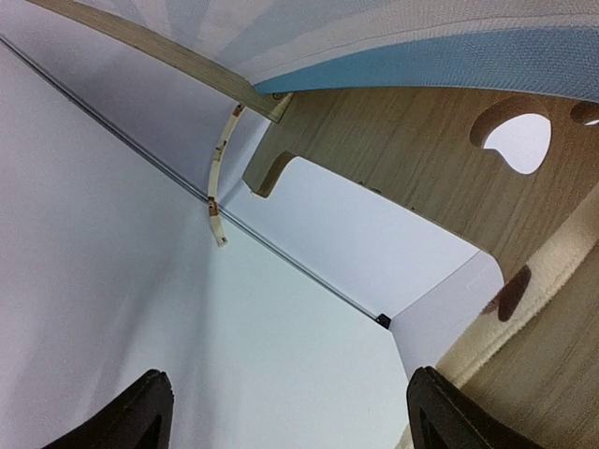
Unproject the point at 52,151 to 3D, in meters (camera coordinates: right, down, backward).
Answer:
(-0.241, -0.074, -0.255)

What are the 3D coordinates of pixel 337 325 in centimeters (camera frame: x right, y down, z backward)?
(6.2, 14.1, -43.7)

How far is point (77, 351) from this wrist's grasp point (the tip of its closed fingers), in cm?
15.5

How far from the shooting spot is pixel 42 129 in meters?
0.258

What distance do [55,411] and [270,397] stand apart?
0.589 feet

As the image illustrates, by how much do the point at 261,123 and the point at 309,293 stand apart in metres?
0.240

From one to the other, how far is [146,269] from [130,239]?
34 millimetres

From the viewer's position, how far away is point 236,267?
1.190ft

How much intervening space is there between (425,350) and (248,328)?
0.368 metres

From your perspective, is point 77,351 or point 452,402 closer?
point 452,402

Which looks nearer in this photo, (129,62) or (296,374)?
(296,374)

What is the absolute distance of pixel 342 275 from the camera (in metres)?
0.549

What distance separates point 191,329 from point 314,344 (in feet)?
0.541

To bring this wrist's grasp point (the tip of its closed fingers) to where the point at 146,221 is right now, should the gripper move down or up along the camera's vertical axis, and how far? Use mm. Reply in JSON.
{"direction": "up", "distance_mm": 56}

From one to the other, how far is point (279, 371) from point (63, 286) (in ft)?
0.676

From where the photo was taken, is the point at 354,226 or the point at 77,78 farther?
the point at 354,226

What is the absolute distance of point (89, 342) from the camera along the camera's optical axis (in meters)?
0.173

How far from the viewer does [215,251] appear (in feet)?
1.171

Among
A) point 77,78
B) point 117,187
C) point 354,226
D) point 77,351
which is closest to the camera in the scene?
point 77,351

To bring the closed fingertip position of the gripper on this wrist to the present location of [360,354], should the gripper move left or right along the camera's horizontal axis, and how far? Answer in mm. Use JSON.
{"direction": "right", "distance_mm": 96}

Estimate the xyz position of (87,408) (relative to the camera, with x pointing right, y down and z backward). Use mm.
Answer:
(-120, 107, -140)

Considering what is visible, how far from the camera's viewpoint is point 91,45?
1.075 ft

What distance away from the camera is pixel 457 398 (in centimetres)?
7.0

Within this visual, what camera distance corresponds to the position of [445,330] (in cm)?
50.6

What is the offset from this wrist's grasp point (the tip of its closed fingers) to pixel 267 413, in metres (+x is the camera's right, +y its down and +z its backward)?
(-0.021, 0.106, -0.144)

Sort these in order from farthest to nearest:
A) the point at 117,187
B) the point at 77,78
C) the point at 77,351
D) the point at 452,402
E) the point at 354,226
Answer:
the point at 354,226
the point at 77,78
the point at 117,187
the point at 77,351
the point at 452,402

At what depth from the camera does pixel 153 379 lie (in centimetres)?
8.8
